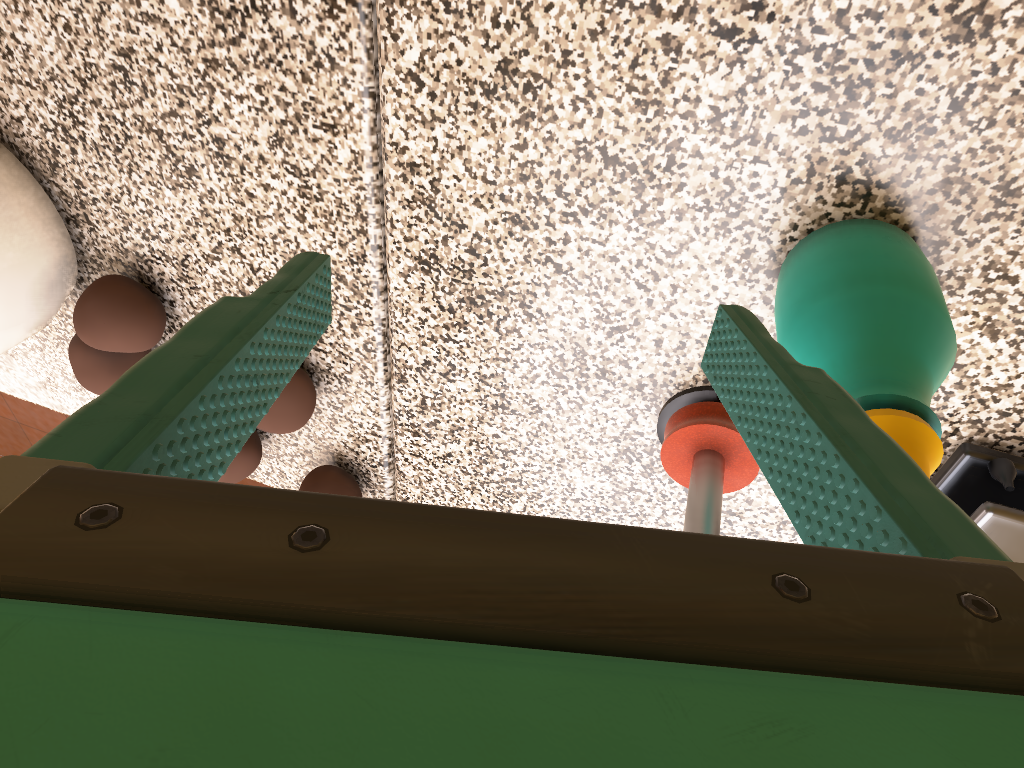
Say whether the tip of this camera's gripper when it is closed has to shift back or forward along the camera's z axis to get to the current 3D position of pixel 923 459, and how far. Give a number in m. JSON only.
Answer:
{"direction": "forward", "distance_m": 0.108}

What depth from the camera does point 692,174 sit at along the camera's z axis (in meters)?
0.480

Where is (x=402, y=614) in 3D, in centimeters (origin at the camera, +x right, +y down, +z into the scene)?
(-1.1, 2.4, 6.4)

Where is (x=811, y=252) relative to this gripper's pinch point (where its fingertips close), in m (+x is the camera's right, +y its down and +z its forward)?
(0.217, -0.073, 0.241)

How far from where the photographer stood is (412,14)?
18.68 inches

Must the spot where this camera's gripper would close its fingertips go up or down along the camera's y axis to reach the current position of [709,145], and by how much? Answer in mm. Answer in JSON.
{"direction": "up", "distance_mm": 157}

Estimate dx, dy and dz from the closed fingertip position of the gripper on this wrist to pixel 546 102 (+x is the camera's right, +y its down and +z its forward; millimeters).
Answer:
(24, -199, 276)

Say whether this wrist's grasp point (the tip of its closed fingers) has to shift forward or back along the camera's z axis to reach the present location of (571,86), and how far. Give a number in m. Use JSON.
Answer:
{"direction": "forward", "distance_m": 0.263}

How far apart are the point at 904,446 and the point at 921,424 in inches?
0.65

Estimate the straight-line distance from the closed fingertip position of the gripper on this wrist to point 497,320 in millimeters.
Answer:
423

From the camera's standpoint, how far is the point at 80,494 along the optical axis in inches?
2.88

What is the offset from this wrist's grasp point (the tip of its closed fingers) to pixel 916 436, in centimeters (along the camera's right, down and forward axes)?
(20.8, 5.2, 11.2)

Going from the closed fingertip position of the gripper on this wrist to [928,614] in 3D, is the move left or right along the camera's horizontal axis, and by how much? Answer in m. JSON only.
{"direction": "right", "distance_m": 0.046}

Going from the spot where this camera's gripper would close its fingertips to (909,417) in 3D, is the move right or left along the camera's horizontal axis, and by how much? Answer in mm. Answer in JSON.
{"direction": "right", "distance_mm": 206}

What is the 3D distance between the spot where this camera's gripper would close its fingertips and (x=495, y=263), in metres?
0.392

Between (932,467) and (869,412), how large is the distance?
4.1 centimetres

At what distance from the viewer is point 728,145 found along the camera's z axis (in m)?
0.460

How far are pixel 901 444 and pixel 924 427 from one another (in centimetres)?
1.7

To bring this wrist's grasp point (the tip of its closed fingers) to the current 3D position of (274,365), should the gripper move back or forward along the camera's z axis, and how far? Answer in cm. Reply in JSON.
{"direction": "back", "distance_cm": 5.1}

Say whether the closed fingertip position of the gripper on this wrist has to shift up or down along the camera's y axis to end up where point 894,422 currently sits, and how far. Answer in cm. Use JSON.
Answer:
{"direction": "down", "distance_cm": 4.5}
